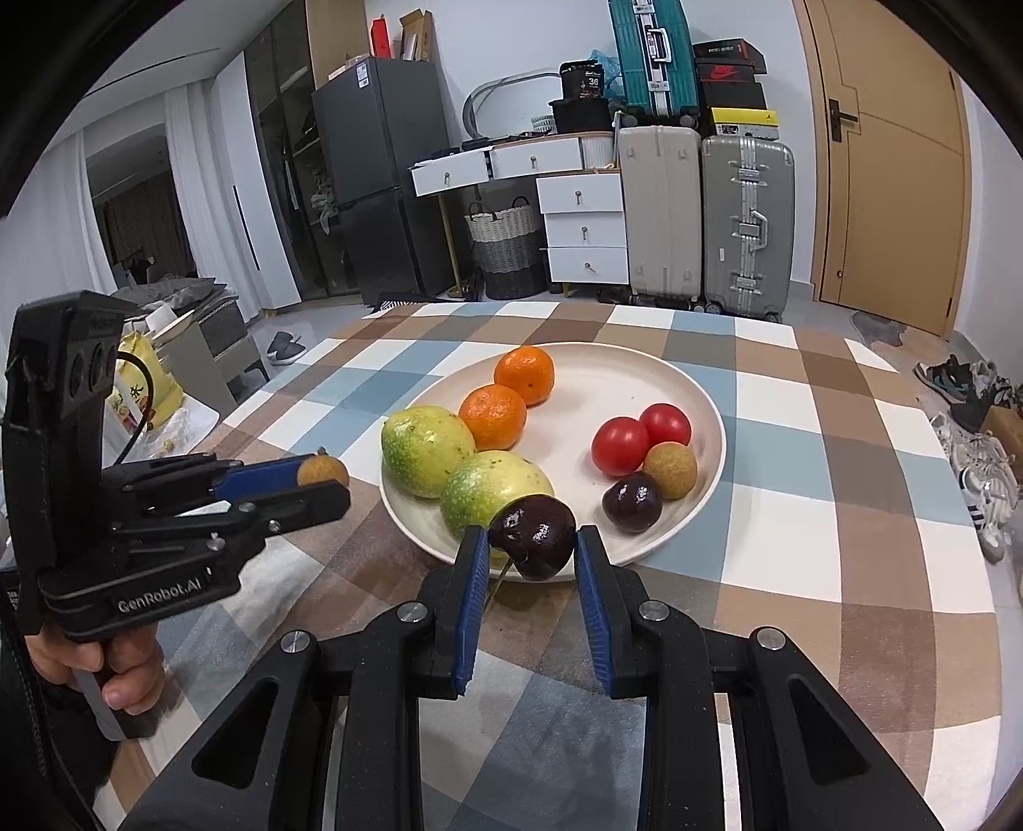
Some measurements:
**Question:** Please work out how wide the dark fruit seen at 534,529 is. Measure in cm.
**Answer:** 2.5 centimeters

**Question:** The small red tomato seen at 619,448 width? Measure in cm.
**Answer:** 2.8 centimeters

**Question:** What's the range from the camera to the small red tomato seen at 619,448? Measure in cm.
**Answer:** 19.3 centimeters

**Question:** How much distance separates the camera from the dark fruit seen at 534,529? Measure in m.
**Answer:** 0.113 meters

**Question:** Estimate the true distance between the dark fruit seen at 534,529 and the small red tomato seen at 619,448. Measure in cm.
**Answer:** 9.4 centimeters

